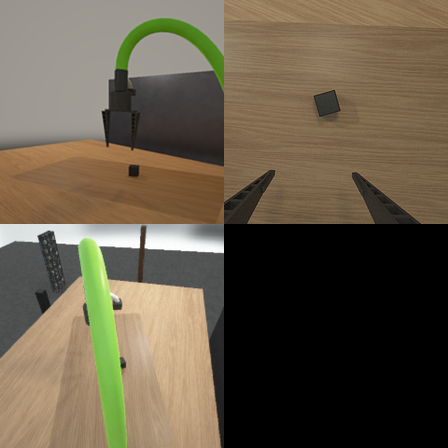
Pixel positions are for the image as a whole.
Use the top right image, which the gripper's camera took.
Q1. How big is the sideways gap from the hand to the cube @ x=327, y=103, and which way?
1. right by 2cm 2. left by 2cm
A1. 1

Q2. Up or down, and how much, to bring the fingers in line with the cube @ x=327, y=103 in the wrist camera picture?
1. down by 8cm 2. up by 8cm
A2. 2

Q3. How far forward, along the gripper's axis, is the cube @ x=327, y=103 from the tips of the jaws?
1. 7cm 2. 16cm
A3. 1

